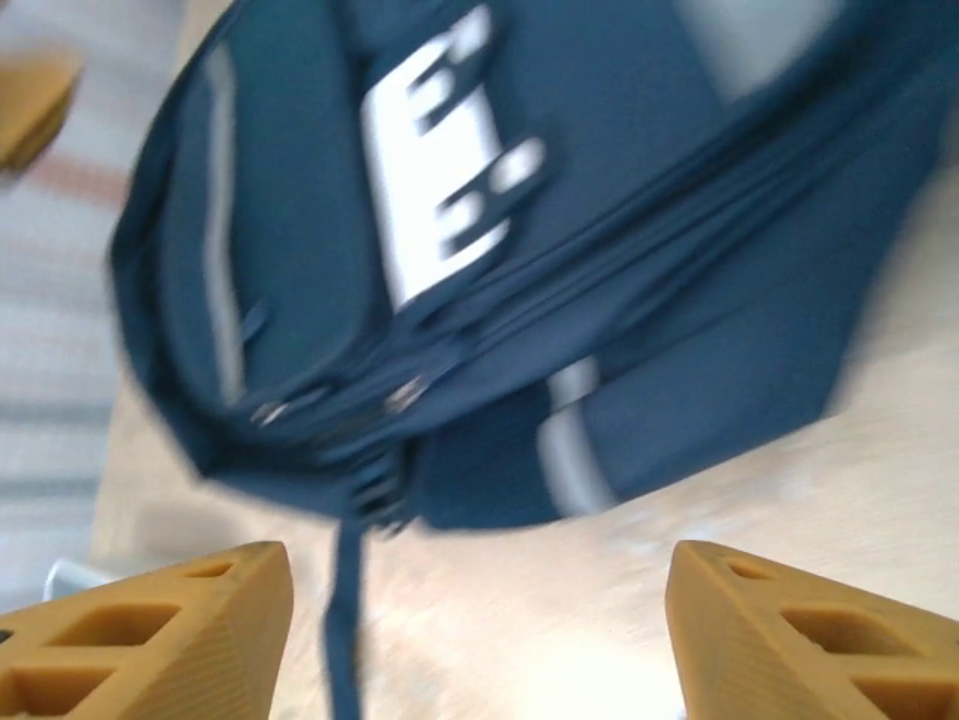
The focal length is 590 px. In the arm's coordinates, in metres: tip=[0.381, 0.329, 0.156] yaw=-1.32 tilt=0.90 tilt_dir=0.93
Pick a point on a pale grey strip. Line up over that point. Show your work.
Pale grey strip: pixel (221, 296)
Going straight down, the gripper lands at: (734, 516)
Gap right in the image ≈ -0.241 m
Gap up in the image ≈ 0.107 m
Image right, in the arm's axes = (cos(yaw), sin(yaw)) = (cos(-1.32), sin(-1.32)) = (0.248, -0.969)
Image up, in the arm's axes = (-sin(yaw), cos(yaw)) = (0.969, 0.248)
Move = gap right · image right + gap up · image up = -0.241 · (0.248, -0.969) + 0.107 · (0.969, 0.248) = (0.044, 0.260) m
New position = tip + move = (0.381, 0.329) + (0.044, 0.260) = (0.425, 0.589) m
Length of the move = √(0.044² + 0.260²) = 0.264 m
Lined up before moving (within 0.02 m)? 0.264 ≥ 0.02, so no
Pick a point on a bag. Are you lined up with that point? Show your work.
Bag: pixel (465, 263)
Going straight down, the gripper lands at: (734, 516)
Gap right in the image ≈ -0.074 m
Gap up in the image ≈ 0.090 m
Image right, in the arm's axes = (cos(yaw), sin(yaw)) = (cos(-1.32), sin(-1.32)) = (0.248, -0.969)
Image up, in the arm's axes = (-sin(yaw), cos(yaw)) = (0.969, 0.248)
Move = gap right · image right + gap up · image up = -0.074 · (0.248, -0.969) + 0.090 · (0.969, 0.248) = (0.069, 0.094) m
New position = tip + move = (0.381, 0.329) + (0.069, 0.094) = (0.450, 0.423) m
Length of the move = √(0.069² + 0.094²) = 0.117 m
Lined up (within 0.02 m)? 0.117 ≥ 0.02, so no
